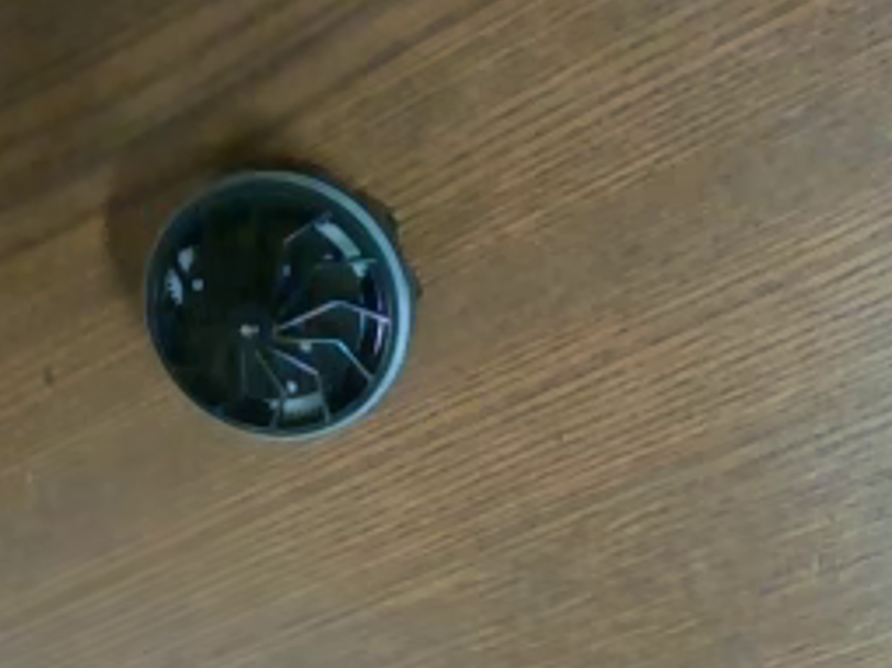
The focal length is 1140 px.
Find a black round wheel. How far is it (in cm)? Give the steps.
Pixel: (281, 295)
Edges: (148, 304), (411, 304)
Apparent size = 411 - 148 = 263 px
True size: about 5.2 cm
Depth = focal length * true size / apparent size = 1140 * 5.2 / 263 = 22.5 cm
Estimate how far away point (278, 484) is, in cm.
25.3
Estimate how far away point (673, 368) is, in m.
0.234
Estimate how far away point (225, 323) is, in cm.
21.9
